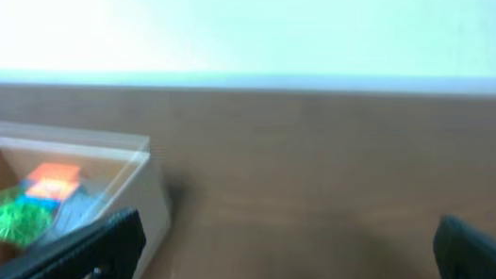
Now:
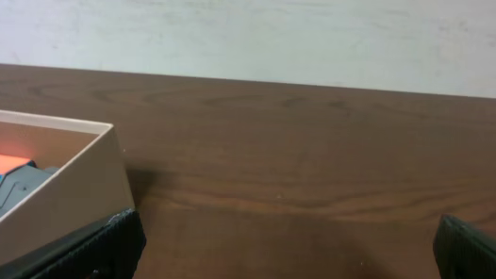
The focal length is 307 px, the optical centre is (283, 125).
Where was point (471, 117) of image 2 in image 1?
[493, 116]
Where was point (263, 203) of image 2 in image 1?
[288, 215]
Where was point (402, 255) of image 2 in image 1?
[421, 264]
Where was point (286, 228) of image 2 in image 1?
[310, 239]
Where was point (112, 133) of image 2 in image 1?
[150, 161]
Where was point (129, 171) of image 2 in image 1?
[164, 187]
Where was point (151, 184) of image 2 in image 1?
[185, 199]
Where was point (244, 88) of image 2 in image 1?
[265, 98]
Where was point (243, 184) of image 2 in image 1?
[269, 196]
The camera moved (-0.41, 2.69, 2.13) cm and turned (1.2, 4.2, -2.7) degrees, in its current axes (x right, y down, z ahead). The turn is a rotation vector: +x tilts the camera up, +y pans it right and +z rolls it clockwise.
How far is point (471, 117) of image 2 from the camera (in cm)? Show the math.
In image 1: (493, 116)
Lens distortion: small
Corrected for the turn = (493, 116) rotated by (-1.2, -4.2, 2.7) degrees = (462, 132)
Shift in y = 132 − 117 = 15 px
Pixels from centre = 132 − 125 = 7 px
Depth = (focal length × move down − pixels from centre × move ahead) ÷ shift = (307 × 2.69 − 7 × 2.13) ÷ 15 = (825.83 − 14.91) ÷ 15 = 810.92 ÷ 15 = 54.1 cm
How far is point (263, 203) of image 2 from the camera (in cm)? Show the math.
In image 1: (288, 215)
Lens distortion: small
Corrected for the turn = (288, 215) rotated by (-1.2, -4.2, 2.7) degrees = (261, 222)
Shift in y = 222 − 203 = 19 px
Pixels from centre = 222 − 125 = 97 px
Depth = (focal length × move down − pixels from centre × move ahead) ÷ shift = (307 × 2.69 − 97 × 2.13) ÷ 19 = (825.83 − 206.61) ÷ 19 = 619.22 ÷ 19 = 32.6 cm
